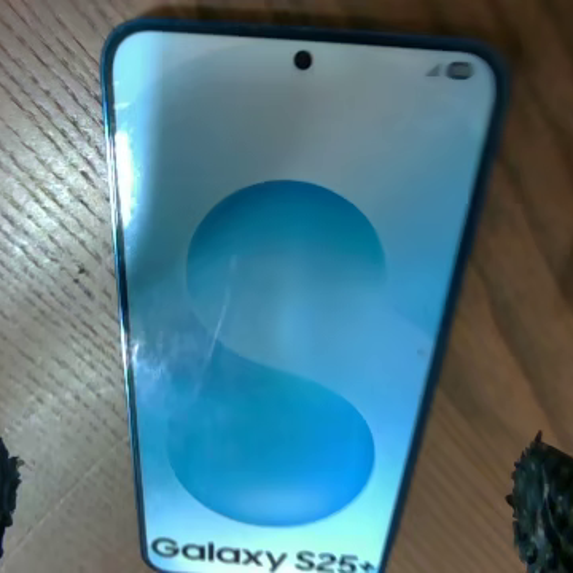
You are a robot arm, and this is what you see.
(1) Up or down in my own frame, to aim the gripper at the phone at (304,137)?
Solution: up
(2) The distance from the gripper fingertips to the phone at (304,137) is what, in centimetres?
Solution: 6.4 cm
